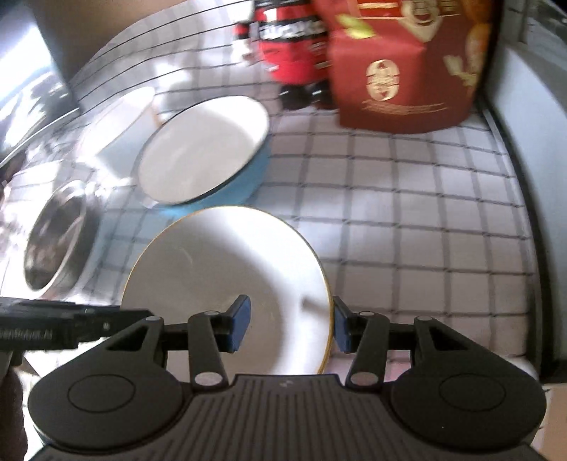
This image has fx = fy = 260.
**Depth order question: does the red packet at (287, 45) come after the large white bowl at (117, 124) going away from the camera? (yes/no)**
no

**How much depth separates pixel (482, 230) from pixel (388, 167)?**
approx. 2.0 inches

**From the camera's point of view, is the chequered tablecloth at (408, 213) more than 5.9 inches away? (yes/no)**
yes

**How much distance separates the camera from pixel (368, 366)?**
approx. 2.4 inches

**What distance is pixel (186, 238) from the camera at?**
approx. 6.7 inches

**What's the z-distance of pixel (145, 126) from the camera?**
approx. 11.5 inches

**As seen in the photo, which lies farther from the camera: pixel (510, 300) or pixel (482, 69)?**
pixel (482, 69)

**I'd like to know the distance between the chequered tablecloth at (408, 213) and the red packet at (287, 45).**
approx. 8.4 inches

